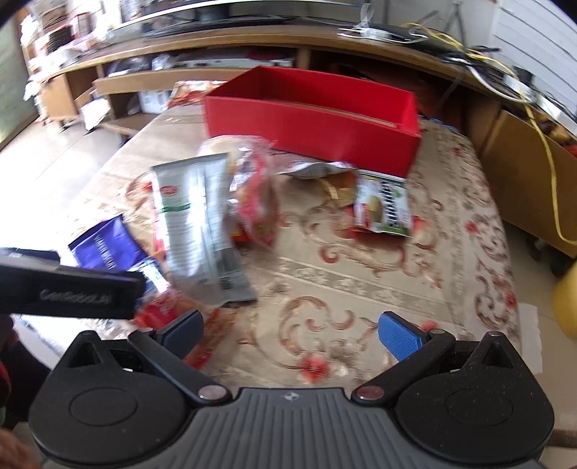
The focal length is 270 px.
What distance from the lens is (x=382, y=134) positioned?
0.891ft

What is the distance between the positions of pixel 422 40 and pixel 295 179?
412 millimetres

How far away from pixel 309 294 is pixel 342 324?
0.038 meters

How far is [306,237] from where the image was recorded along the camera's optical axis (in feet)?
0.843

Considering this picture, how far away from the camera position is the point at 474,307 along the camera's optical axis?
216 millimetres

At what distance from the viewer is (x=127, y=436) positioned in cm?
3.6

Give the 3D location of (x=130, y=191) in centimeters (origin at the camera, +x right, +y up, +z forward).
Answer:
(-20.1, 7.5, 28.7)

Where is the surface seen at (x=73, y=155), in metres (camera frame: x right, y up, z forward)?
(-0.980, 0.433, 0.856)

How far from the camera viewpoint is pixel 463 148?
36.6 centimetres

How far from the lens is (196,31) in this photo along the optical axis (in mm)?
501

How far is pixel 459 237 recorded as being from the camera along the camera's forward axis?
0.263m

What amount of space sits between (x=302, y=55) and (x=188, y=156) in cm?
31.3

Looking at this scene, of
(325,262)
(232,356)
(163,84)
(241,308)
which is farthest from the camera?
(163,84)

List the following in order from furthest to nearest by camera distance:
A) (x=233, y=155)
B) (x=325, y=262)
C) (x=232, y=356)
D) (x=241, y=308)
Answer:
1. (x=233, y=155)
2. (x=325, y=262)
3. (x=241, y=308)
4. (x=232, y=356)

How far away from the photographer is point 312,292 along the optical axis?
22.4cm

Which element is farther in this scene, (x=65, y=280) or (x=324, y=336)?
(x=324, y=336)

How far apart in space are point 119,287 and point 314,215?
8.13 inches

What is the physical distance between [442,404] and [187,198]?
8.69 inches

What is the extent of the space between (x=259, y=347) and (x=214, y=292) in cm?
5.5

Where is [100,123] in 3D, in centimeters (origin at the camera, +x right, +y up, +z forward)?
(-70.3, 47.3, 72.5)

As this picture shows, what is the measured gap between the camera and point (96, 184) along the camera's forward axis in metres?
0.297

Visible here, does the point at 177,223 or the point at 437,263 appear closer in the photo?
the point at 177,223

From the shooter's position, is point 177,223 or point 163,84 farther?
point 163,84
